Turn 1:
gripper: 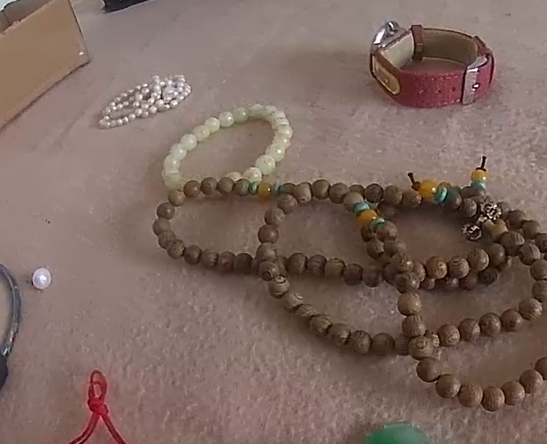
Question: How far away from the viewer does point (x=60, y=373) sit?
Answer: around 15.3 cm

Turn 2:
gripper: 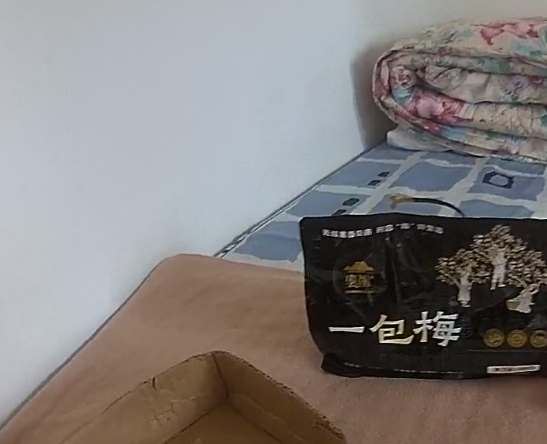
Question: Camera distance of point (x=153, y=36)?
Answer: around 61.4 cm

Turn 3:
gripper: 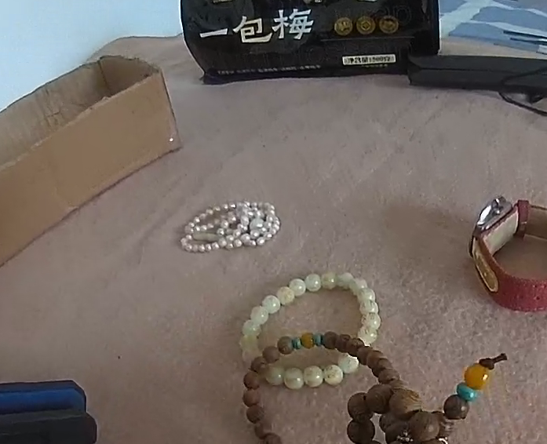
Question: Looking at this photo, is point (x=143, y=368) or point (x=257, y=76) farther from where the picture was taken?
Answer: point (x=257, y=76)

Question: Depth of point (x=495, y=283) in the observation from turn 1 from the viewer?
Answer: around 13.6 cm

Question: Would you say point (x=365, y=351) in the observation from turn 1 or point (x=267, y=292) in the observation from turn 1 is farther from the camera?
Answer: point (x=267, y=292) in the observation from turn 1

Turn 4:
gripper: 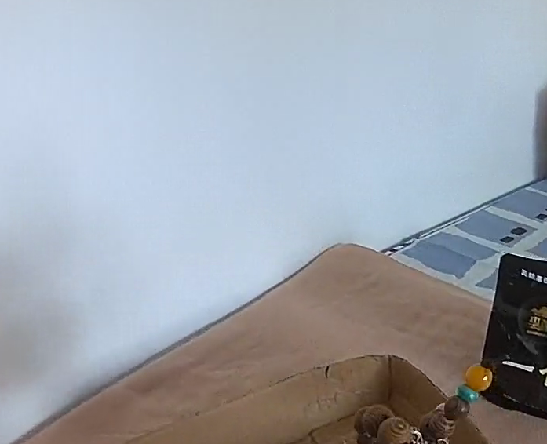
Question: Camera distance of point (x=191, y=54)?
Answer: around 48.3 cm

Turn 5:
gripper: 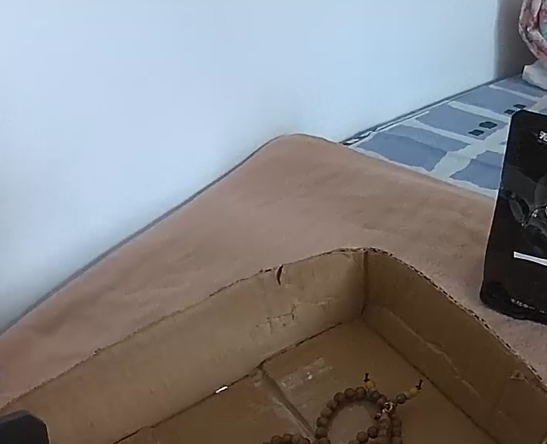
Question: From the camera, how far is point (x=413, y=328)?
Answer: around 27.7 cm

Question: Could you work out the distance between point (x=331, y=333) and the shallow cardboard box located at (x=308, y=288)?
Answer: around 3.9 cm

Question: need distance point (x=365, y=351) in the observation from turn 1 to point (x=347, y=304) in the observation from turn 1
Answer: around 1.9 cm

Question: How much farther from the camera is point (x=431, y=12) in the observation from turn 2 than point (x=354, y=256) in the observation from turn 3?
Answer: 112.8 cm

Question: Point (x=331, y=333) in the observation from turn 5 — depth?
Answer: around 30.7 cm

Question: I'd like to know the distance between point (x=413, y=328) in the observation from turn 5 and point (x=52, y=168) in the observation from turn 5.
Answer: around 31.9 cm

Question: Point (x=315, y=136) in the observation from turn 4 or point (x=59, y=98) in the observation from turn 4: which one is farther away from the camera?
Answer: point (x=315, y=136) in the observation from turn 4

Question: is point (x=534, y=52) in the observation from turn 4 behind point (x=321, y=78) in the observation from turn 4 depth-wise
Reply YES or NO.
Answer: YES

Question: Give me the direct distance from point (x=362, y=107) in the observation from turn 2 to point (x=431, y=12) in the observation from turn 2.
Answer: around 51.3 cm

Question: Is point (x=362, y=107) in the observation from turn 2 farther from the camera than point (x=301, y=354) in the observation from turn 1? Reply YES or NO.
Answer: YES

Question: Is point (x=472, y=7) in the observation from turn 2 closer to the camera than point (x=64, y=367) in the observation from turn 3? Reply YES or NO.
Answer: NO

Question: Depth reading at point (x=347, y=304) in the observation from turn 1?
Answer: around 14.4 cm

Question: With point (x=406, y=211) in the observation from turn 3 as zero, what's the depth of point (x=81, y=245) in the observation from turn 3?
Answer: around 4.4 cm

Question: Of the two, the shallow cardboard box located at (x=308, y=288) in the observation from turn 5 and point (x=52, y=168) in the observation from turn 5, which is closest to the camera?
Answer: the shallow cardboard box located at (x=308, y=288) in the observation from turn 5

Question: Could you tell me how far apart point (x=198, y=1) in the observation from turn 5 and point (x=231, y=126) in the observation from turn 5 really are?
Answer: around 14.6 cm

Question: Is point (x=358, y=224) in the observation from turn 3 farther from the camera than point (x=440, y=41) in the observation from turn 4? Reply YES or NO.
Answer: NO

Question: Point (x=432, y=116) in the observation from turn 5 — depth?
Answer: around 73.1 cm

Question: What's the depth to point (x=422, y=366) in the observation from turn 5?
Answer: around 27.2 cm

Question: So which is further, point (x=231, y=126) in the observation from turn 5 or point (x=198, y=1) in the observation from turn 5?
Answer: point (x=231, y=126) in the observation from turn 5

